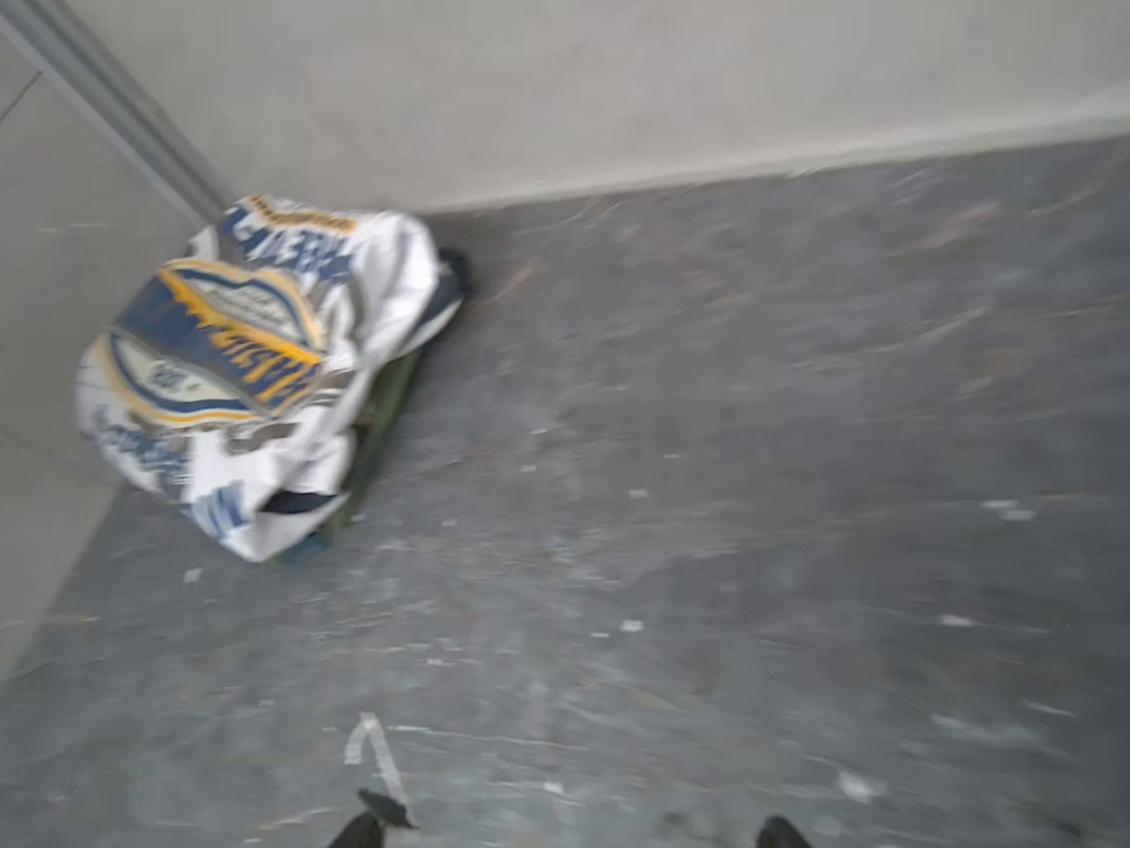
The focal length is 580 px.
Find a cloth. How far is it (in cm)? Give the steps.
Position in the image: (222, 382)
Opposite edges: (163, 499), (360, 212)
Apparent size = sqrt((360 - 163)**2 + (499 - 212)**2) = 348 px
Actual size ~ 19.8 cm
Distance from the camera = focal length * actual size / apparent size = 580 * 19.8 / 348 = 33.0 cm
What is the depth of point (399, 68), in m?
0.425
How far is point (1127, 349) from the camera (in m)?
0.261
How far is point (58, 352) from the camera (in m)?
0.516
